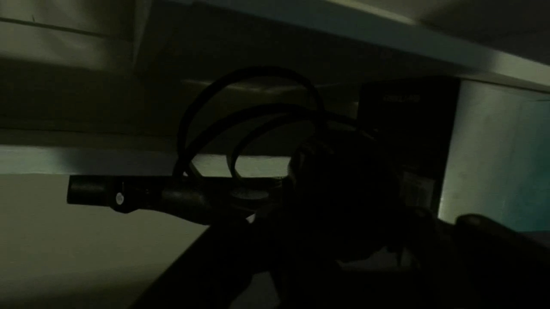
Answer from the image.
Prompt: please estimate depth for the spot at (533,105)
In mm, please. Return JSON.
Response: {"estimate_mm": 227}

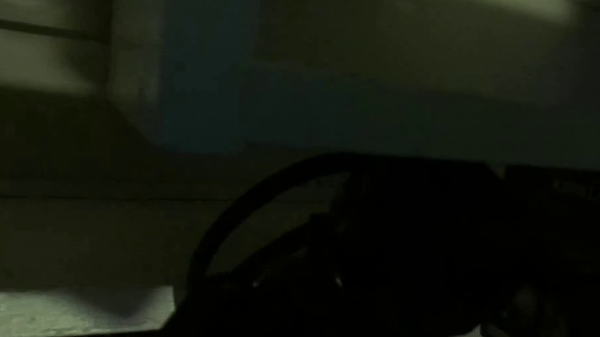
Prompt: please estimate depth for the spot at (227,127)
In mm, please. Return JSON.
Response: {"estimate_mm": 74}

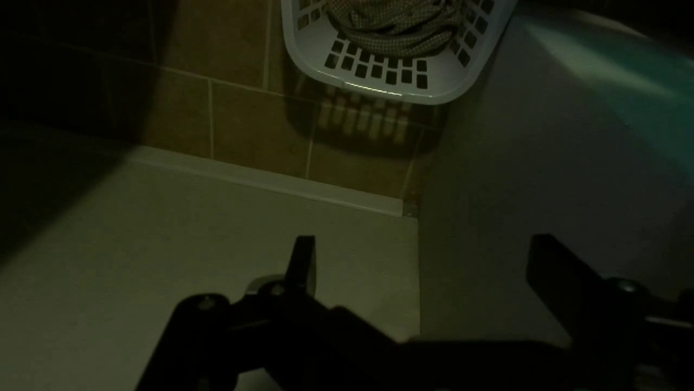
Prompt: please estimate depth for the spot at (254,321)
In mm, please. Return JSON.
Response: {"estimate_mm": 112}

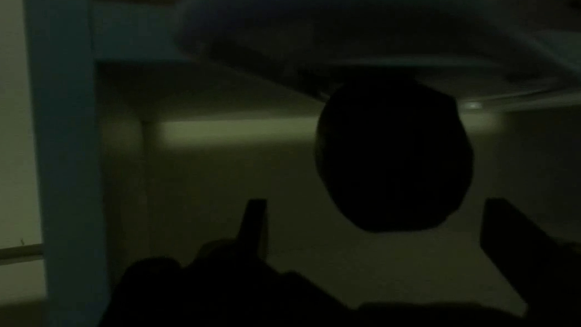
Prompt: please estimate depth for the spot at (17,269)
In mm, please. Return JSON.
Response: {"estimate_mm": 428}

